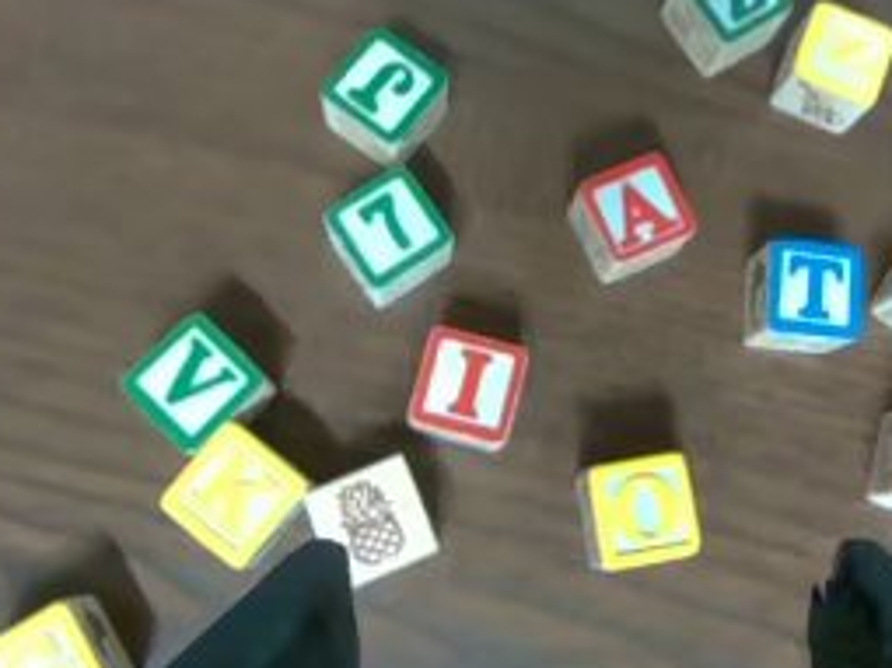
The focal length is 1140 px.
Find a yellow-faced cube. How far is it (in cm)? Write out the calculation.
Pixel: (830, 78)
Opposite edges: (813, 124), (857, 14)
Apparent size = √((857 − 813)² + (124 − 14)²) = 118 px
Real size ≈ 4.1 cm
Distance = focal length × real size / apparent size = 1140 × 4.1 / 118 = 39.6 cm
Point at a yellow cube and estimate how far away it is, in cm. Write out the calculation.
Pixel: (232, 498)
Opposite edges: (196, 540), (271, 452)
Apparent size = √((271 − 196)² + (540 − 452)²) = 116 px
Real size ≈ 3.1 cm
Distance = focal length × real size / apparent size = 1140 × 3.1 / 116 = 30.5 cm
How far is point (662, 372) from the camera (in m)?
0.376
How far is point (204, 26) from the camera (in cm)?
38.7
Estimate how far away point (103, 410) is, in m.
0.349
